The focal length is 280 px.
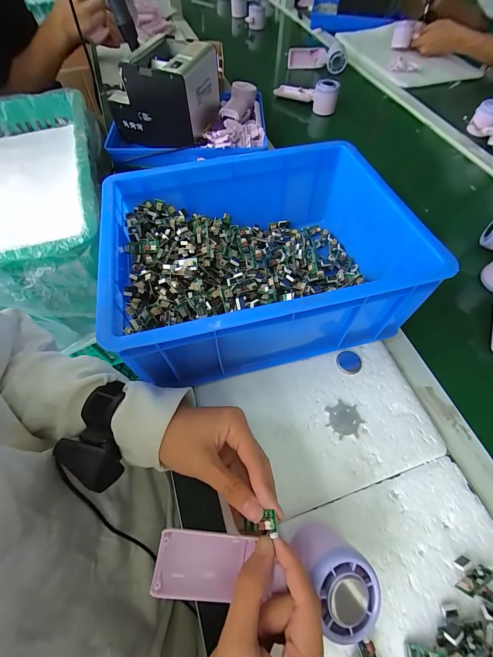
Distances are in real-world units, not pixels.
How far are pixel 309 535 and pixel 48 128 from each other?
0.85m

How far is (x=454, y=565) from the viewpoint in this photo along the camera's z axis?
260 millimetres

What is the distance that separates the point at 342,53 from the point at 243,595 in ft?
3.61

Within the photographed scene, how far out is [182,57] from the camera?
44.6 centimetres

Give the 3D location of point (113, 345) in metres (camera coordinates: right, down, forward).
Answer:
(-0.108, 0.013, 0.227)

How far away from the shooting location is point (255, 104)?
57.6 cm

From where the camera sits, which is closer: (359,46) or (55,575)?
(55,575)

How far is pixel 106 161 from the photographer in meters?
0.54

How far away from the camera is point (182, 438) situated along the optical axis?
0.25m

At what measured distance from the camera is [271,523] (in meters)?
0.22

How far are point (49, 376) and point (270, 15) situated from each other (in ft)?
5.09

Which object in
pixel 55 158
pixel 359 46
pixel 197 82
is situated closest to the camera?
pixel 197 82

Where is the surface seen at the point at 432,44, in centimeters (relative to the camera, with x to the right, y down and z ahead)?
(53.2, -81.3, 77.5)

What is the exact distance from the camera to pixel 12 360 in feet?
0.97

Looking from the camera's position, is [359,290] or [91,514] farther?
[91,514]

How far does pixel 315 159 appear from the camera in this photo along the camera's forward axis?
0.39m

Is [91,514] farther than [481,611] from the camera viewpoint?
Yes

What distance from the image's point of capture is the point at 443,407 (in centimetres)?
33.8

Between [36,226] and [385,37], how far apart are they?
1.13 metres

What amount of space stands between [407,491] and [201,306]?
11.19 inches

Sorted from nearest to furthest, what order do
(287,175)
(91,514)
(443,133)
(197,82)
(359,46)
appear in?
(91,514) → (287,175) → (197,82) → (443,133) → (359,46)

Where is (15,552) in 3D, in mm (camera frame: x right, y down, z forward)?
(-166, 160, 205)

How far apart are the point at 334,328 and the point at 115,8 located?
681 millimetres
